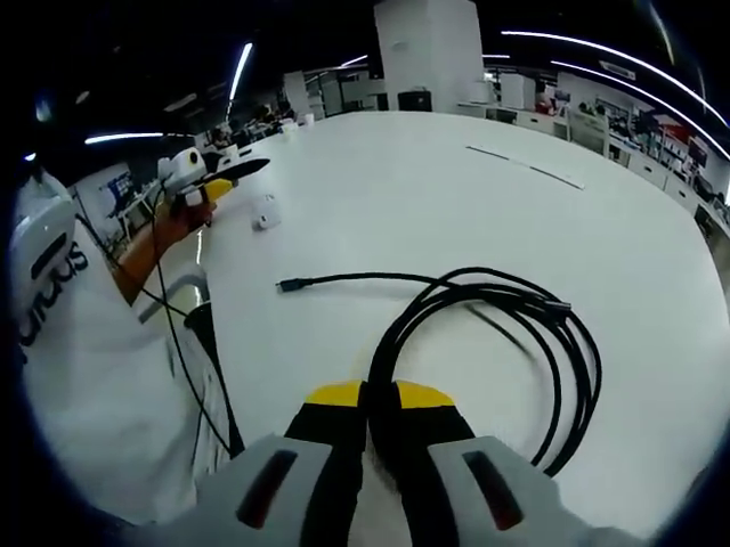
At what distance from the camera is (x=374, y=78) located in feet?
9.33

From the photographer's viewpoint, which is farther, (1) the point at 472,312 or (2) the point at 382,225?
(2) the point at 382,225

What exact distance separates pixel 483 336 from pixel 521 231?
0.498ft

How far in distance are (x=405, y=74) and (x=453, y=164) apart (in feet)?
10.64

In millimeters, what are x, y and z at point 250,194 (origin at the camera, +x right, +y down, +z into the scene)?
(-285, -187, 459)

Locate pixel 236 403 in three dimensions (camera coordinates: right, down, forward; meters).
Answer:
(-0.104, 0.092, 0.136)

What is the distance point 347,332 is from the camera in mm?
175

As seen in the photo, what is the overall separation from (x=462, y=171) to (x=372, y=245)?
10.02 inches

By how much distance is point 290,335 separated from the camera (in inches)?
7.01

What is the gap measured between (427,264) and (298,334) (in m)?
0.13

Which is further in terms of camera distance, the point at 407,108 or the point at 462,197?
the point at 407,108

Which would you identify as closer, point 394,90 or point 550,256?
point 550,256

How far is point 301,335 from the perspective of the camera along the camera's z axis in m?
0.18

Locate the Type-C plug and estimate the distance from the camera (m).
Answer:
[288, 286], 0.215 m

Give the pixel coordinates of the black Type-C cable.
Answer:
(519,299)

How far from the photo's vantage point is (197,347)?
1.031 feet

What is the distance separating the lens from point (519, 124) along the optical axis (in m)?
1.70

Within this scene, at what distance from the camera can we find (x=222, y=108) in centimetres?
402.9

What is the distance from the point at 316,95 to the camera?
5.33 meters
